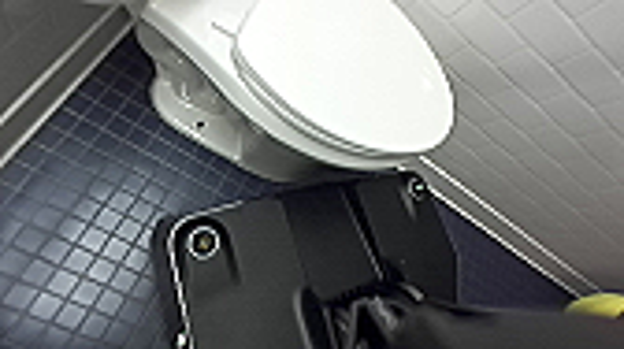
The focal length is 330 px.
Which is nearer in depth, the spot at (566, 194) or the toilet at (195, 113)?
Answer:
The toilet at (195, 113).
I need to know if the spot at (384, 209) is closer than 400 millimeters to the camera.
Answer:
No.
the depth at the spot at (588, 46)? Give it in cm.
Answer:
65.2 centimeters.
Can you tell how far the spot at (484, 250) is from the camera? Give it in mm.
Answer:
1375 millimeters.
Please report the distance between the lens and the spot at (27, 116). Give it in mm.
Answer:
736 millimeters.
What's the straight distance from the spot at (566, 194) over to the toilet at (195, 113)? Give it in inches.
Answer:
45.8 inches.
